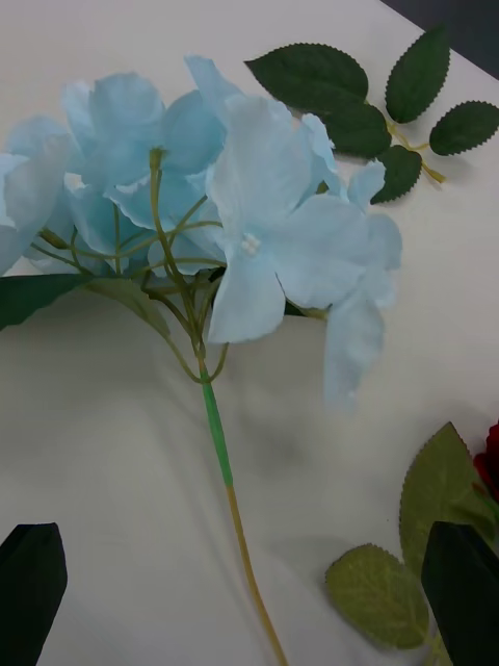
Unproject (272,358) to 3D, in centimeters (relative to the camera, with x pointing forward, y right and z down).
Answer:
(20.3, 1.3, 1.3)

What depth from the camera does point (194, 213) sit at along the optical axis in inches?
5.62

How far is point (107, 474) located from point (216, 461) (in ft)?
0.15

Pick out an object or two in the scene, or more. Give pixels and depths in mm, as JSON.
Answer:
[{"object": "stem", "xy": [218, 427], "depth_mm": 177}]

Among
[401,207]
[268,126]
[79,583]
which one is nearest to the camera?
[268,126]

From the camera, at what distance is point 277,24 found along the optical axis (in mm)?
265

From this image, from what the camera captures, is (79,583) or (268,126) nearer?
(268,126)

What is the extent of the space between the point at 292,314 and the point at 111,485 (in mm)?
115

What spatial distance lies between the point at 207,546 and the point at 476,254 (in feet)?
0.75

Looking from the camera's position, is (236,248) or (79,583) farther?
(79,583)

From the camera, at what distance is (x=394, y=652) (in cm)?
18.0

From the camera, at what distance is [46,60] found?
0.22 m

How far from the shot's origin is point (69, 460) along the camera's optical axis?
0.17 m

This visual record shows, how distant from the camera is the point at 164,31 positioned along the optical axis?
0.795 ft

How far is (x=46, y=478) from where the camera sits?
0.546 feet

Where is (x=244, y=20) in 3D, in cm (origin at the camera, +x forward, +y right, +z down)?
(26.0, -0.2, -20.2)

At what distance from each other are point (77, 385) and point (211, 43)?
22.0 centimetres

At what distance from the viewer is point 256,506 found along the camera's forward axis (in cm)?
18.3
